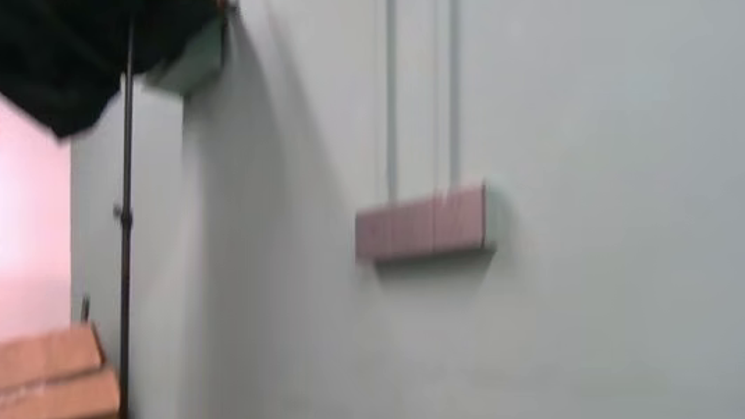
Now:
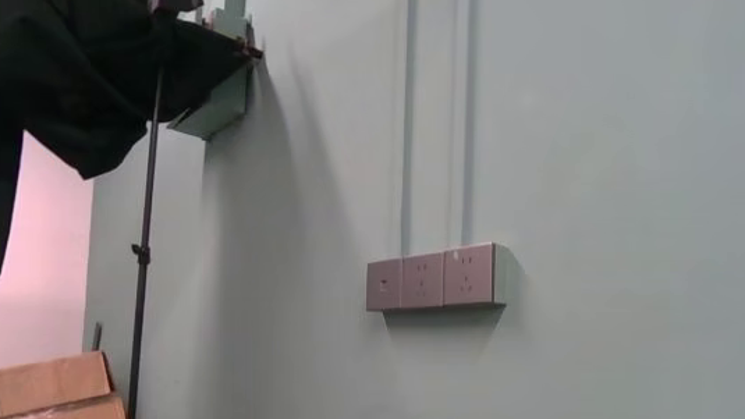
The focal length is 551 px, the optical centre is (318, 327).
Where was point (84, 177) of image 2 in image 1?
[59, 137]
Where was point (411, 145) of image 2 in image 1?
[395, 89]
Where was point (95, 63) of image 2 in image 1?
[61, 16]
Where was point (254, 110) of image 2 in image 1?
[231, 64]
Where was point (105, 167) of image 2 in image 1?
[80, 124]
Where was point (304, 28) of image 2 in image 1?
out of view
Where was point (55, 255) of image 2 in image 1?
[36, 229]
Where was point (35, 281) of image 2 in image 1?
[18, 257]
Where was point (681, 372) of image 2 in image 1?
[675, 301]
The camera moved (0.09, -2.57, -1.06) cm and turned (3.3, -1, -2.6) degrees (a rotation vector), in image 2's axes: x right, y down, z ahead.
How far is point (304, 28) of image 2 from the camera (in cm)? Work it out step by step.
In image 1: out of view, so can't triangulate
Depth by eye: about 125.7 cm
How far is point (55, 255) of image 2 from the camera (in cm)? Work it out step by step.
In image 1: (36, 229)
Lens distortion: small
Without the rotation = (36, 229) rotated by (-3.3, 1, 2.6) degrees = (54, 250)
Shift in y = 250 - 255 = -5 px, too small to triangulate
Depth by eye: about 250.9 cm
